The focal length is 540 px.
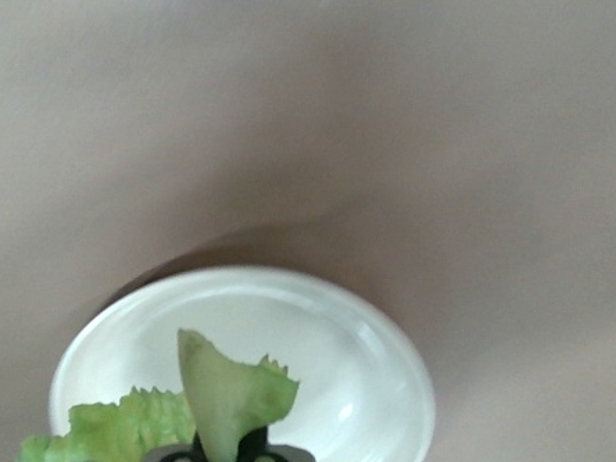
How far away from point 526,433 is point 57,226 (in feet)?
0.96

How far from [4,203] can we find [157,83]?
0.314 ft

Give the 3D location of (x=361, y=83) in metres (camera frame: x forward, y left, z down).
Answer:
(0.231, -0.022, -0.063)

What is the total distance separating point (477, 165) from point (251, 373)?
153 mm

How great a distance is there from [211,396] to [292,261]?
13.1 centimetres

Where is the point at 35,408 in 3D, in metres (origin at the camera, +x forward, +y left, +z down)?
(0.302, 0.159, 0.104)

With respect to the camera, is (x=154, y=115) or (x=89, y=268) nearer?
(x=154, y=115)

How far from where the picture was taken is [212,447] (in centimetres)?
12.7

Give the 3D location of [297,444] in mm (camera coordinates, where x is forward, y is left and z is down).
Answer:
(316, 7, 126)

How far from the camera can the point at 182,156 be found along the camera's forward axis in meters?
0.24

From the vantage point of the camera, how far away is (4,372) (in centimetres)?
29.0

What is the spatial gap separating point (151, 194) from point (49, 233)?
5.6 centimetres

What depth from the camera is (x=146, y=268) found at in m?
0.27

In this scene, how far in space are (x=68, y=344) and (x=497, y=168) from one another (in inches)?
9.32

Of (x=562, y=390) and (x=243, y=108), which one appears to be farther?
(x=562, y=390)

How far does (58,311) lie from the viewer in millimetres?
273

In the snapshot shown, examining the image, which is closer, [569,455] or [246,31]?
[246,31]

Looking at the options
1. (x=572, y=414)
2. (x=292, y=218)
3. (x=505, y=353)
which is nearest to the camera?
(x=292, y=218)

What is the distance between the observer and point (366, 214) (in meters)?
0.26

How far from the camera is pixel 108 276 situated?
266 millimetres

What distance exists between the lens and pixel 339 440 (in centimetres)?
31.6

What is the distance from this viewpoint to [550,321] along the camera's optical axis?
293 mm

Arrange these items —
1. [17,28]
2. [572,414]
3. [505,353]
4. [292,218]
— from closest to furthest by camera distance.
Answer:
[17,28]
[292,218]
[505,353]
[572,414]
